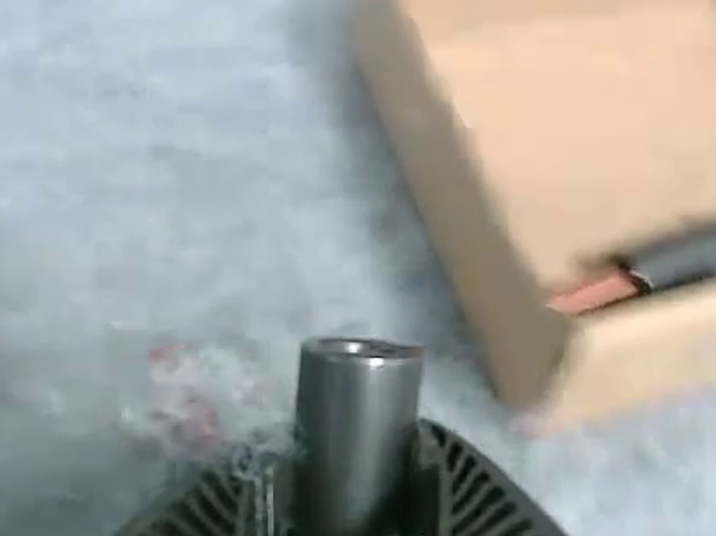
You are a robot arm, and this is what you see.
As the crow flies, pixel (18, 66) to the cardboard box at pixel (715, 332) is 22.6 cm.
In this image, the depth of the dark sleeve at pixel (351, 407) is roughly 11.8 cm.
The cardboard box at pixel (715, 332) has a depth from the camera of 16.1 cm.
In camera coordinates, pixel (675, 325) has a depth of 15.2 cm.
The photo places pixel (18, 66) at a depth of 26.2 cm.
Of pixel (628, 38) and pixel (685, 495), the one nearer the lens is pixel (685, 495).
